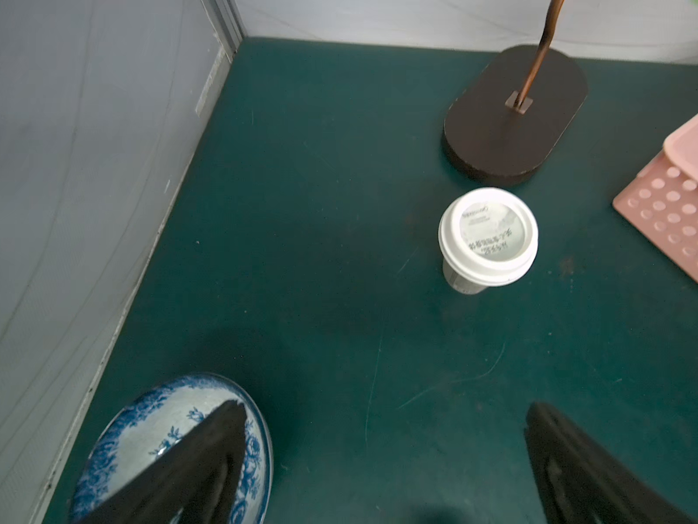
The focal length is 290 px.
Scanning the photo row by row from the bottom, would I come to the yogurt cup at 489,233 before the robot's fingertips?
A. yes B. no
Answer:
B
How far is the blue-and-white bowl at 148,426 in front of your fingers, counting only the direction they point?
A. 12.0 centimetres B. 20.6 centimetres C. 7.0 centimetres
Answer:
C
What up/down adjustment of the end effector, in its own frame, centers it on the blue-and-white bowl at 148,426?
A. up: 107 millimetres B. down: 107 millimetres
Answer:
B
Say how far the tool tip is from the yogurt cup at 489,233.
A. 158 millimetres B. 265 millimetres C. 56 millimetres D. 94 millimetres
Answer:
A
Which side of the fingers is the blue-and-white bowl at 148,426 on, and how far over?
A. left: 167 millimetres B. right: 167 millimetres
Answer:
A
